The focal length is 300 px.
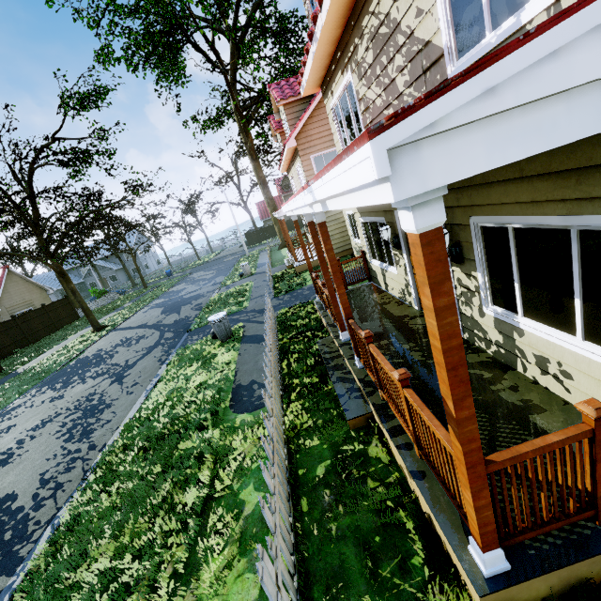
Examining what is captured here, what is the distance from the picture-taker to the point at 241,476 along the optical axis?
4457 millimetres

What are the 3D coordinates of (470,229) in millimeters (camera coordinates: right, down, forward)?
(2287, -957, 4055)

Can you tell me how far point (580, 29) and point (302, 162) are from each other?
15.2 meters

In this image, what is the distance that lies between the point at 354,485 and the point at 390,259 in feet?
17.5

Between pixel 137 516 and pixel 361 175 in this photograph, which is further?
pixel 137 516

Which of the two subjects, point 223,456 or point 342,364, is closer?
point 223,456

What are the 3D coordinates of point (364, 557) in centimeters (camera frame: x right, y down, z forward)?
(63, 250, 293)

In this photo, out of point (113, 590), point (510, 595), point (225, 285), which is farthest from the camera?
point (225, 285)

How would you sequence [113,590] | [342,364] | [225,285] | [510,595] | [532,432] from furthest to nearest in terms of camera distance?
[225,285], [342,364], [113,590], [532,432], [510,595]

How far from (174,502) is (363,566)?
2.81 meters

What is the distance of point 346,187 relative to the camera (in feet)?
5.89

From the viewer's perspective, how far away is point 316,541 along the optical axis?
3.20 m

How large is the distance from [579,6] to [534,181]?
2.02m

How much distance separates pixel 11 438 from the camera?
8.69 m

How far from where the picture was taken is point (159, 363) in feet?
35.1

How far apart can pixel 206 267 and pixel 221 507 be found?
39438 millimetres

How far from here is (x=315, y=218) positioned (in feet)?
14.9

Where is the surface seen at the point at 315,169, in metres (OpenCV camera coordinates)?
(0.75, -6.71, 15.38)

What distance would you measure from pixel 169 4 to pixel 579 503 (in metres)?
33.8

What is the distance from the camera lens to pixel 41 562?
4219mm

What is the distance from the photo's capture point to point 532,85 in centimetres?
127

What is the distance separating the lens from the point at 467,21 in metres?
3.07

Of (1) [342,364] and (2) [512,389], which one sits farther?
(1) [342,364]
